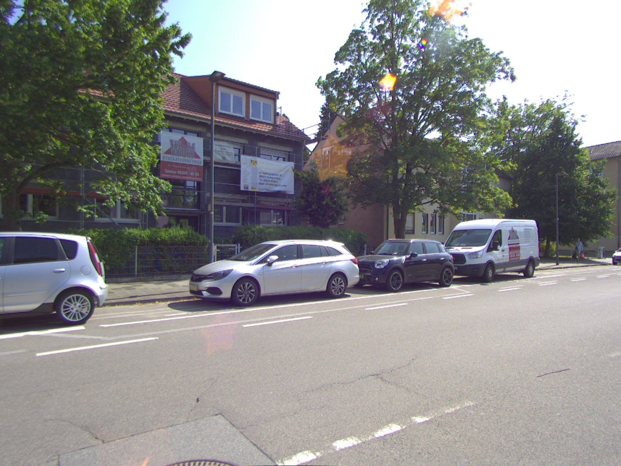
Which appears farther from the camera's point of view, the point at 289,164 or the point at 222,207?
the point at 289,164

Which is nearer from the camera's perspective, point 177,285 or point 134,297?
point 134,297

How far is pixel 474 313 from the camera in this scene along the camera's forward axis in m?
7.78

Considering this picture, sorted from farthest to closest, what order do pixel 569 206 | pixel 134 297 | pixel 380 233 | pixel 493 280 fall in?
pixel 569 206 > pixel 380 233 > pixel 493 280 > pixel 134 297

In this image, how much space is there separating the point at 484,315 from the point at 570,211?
3055cm

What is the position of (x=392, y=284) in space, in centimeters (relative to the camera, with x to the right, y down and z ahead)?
(245, 147, 1157)

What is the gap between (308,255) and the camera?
380 inches

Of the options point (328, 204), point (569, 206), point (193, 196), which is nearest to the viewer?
point (328, 204)

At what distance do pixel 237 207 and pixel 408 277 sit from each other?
11388 mm

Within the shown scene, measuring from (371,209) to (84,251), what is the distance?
77.5ft

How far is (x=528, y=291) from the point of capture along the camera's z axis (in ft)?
36.7

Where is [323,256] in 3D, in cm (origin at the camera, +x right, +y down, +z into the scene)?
(33, 61, 1021)

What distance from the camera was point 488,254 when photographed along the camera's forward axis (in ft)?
49.2

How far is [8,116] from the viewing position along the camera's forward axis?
8.24 metres

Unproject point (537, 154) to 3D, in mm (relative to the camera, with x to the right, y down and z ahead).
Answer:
(21094, -6991, 36586)

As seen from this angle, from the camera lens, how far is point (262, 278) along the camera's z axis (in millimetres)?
8763

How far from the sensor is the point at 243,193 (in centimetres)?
2045

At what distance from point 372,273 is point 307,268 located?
9.08ft

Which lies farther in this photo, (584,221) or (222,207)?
(584,221)

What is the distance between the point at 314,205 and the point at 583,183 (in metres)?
29.2

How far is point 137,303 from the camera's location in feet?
27.2

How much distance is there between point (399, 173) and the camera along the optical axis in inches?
1039

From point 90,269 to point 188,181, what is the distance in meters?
14.0
